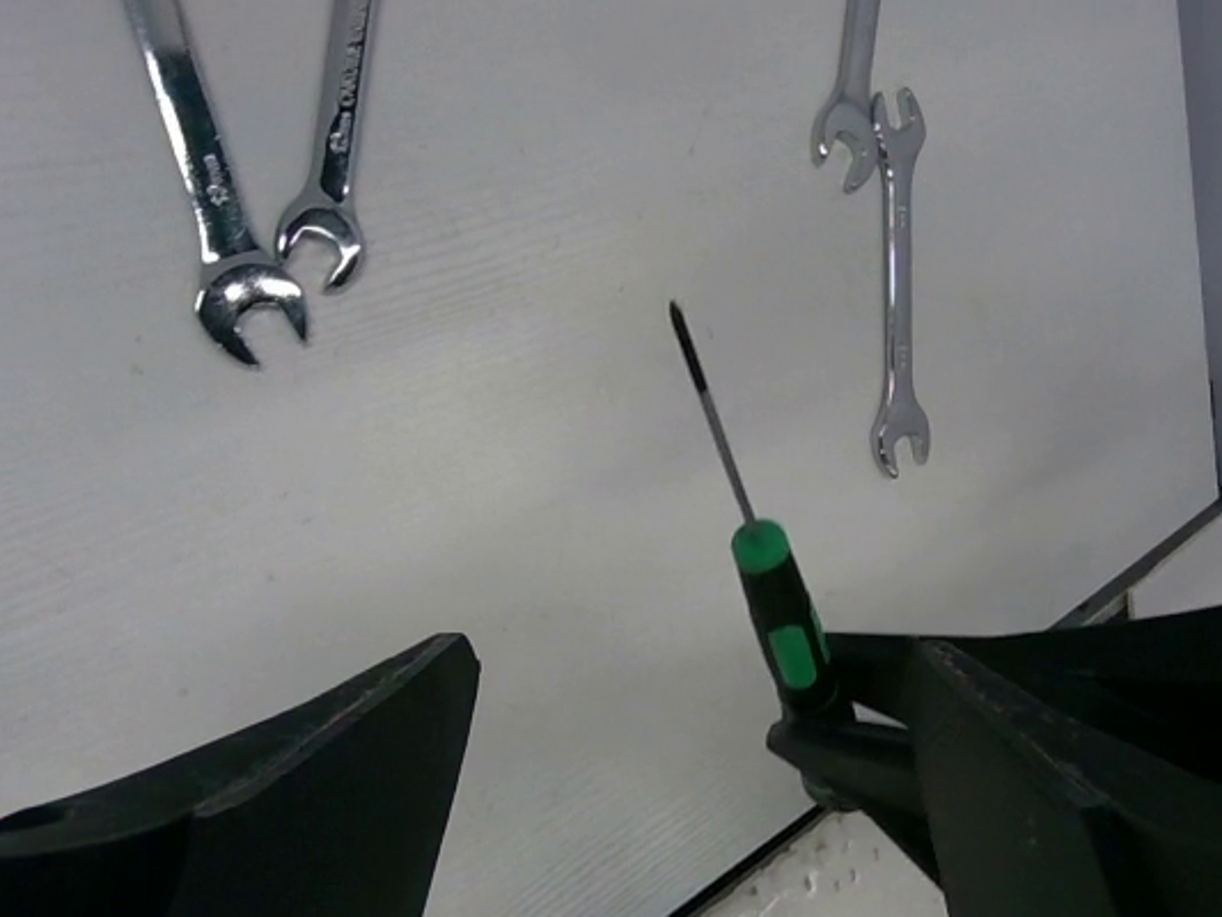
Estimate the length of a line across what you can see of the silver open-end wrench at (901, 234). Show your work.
Real size ~ 15.4 cm
Opposite edges: (901, 90), (901, 439)
Size in pixels = 439 - 90 = 349 px
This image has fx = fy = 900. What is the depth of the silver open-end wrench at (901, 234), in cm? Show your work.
Depth = focal length * real size / size in pixels = 900 * 15.4 / 349 = 39.7 cm
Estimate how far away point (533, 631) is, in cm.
31.8
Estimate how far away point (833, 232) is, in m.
0.382
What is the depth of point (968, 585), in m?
0.463
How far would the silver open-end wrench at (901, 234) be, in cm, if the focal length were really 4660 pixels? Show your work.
Depth = focal length * real size / size in pixels = 4660 * 15.4 / 349 = 205.6 cm
